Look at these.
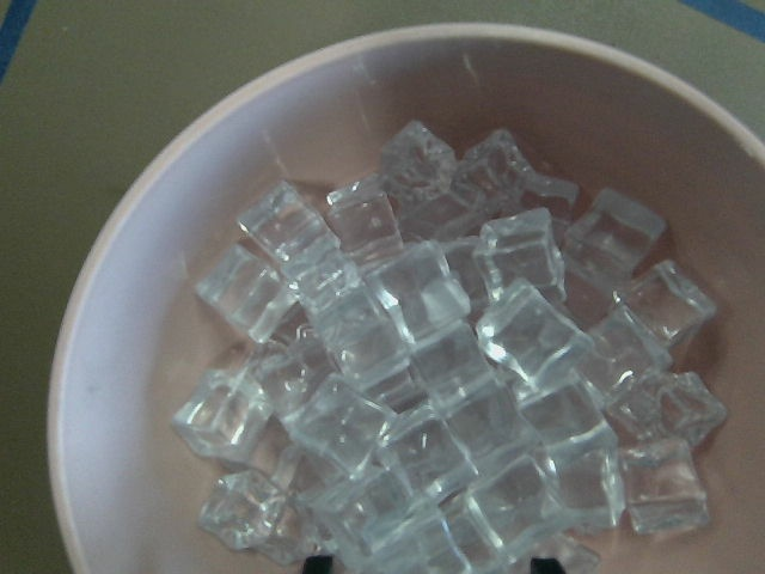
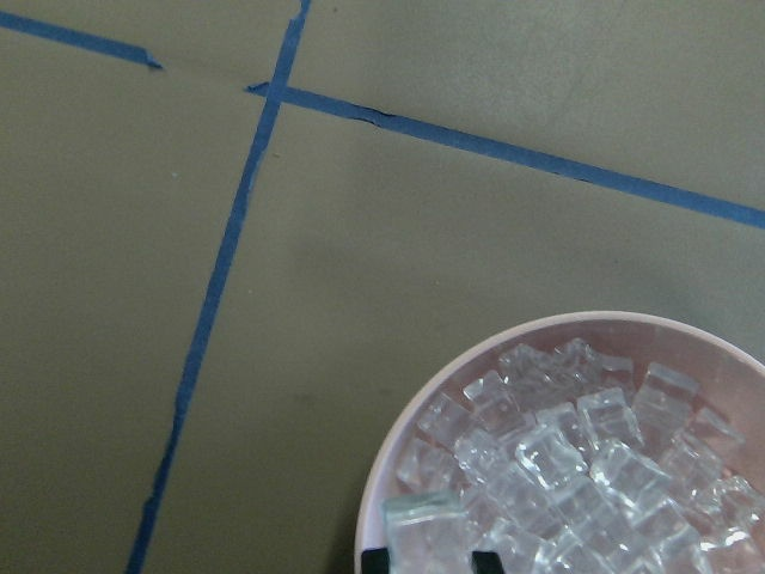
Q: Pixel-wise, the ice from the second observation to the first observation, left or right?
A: right
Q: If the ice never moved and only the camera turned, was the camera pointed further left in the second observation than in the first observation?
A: no
